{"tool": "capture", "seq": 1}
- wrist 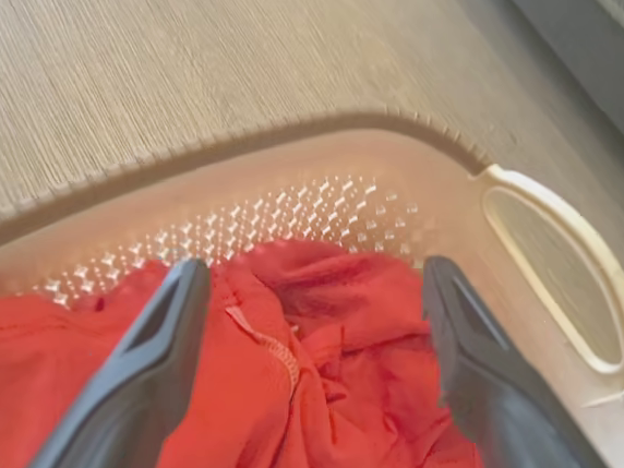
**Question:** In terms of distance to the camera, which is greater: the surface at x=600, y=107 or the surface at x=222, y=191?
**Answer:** the surface at x=600, y=107

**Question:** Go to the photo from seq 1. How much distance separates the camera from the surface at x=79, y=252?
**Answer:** 22.3cm

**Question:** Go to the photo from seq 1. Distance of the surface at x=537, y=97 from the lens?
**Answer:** 49.8cm

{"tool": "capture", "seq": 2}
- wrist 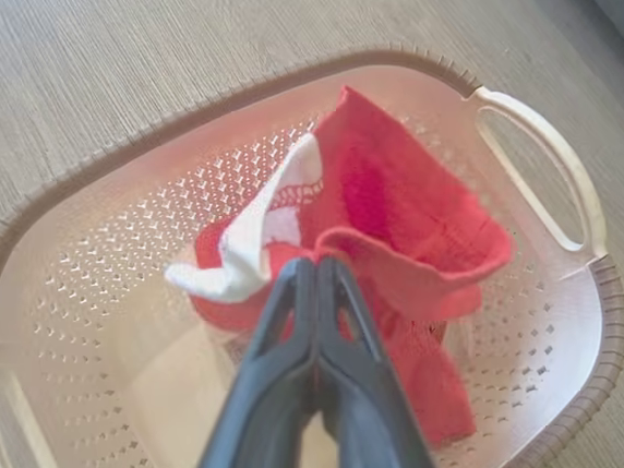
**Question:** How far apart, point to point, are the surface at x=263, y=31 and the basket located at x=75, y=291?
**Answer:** 28.6cm

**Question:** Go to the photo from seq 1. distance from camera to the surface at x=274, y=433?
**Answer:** 23.5cm

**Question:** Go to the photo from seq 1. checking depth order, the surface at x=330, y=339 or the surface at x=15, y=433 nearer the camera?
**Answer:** the surface at x=15, y=433

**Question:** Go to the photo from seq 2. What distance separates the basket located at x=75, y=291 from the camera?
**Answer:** 31.3cm

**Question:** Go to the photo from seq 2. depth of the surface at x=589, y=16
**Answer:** 52.6cm

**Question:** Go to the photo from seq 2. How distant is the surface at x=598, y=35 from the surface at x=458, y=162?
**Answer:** 31.4cm

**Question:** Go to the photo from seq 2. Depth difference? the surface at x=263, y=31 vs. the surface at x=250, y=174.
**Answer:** 13.0cm

